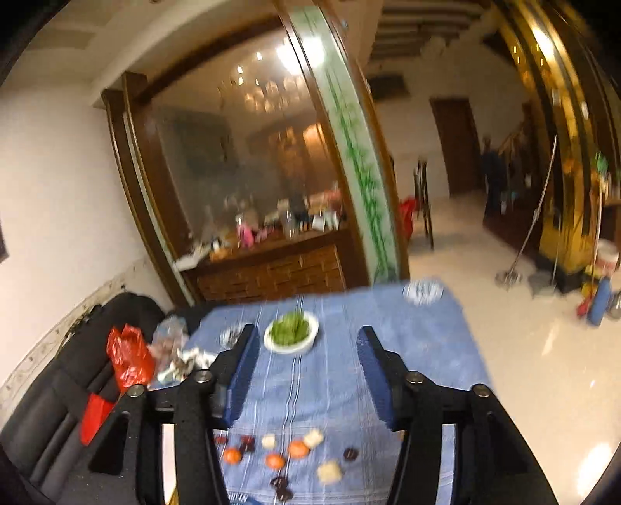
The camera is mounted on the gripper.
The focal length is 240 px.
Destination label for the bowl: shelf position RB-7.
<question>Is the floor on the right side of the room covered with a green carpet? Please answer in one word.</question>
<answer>No</answer>
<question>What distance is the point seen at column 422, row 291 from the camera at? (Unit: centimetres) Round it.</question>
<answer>67</answer>
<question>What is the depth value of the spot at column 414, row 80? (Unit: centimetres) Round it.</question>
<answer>319</answer>
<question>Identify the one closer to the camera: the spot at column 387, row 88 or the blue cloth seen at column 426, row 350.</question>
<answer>blue cloth seen at column 426, row 350</answer>
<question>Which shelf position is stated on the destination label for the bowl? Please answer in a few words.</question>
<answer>RB-7</answer>
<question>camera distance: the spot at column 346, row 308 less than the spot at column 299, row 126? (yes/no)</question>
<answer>Yes</answer>
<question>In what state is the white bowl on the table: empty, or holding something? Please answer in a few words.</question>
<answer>Holding something green</answer>
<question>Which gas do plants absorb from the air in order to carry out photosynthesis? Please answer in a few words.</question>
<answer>Carbon dioxide</answer>
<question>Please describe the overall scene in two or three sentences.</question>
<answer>A two-fingered black gripper is positioned above a table covered with a blue cloth, on which a white bowl and several small food-like items are placed. A black leather-like seat with red plastic bags stands to the left, and a large wood-framed mirror or glass panel rises behind the table. A pale, glossy floor extends to the right towards a dark door in the background.</answer>
